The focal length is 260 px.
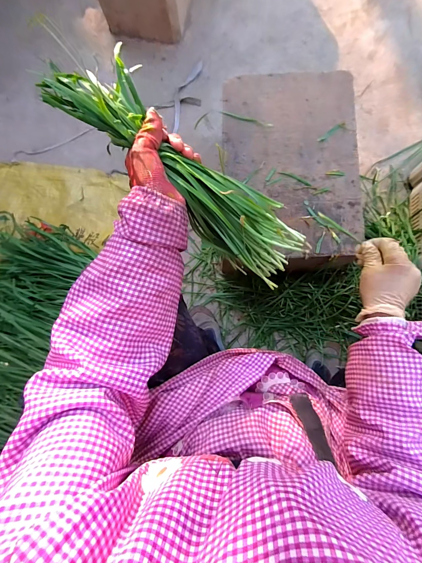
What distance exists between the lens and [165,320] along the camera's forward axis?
0.338 m

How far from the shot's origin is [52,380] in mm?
271

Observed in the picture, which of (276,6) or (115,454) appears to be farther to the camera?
(276,6)

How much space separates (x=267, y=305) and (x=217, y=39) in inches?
33.52

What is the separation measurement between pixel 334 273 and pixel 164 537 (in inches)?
24.39

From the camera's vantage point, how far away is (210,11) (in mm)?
830

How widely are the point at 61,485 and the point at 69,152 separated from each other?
896mm

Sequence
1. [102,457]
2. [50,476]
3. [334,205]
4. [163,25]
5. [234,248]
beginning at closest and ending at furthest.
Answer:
1. [50,476]
2. [102,457]
3. [234,248]
4. [334,205]
5. [163,25]

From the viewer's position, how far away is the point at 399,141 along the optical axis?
75.7 centimetres

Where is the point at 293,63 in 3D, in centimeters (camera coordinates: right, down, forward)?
(25.6, -67.8, 81.0)

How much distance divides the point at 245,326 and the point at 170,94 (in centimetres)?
73.3

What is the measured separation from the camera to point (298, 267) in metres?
0.675

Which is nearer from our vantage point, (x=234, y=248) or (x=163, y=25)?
(x=234, y=248)

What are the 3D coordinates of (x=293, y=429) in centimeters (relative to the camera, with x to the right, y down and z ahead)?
(10.9, 19.4, 34.2)

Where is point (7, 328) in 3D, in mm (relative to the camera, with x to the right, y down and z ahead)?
(-524, 121, 673)

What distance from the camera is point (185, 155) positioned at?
0.327 metres

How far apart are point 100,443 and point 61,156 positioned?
2.846 feet

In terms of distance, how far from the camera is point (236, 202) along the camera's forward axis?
34.6 centimetres

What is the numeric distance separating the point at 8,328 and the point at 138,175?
632mm

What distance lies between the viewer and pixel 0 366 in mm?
655

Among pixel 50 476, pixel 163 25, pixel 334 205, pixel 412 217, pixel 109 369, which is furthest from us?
pixel 163 25

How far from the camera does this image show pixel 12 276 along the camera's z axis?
726 millimetres
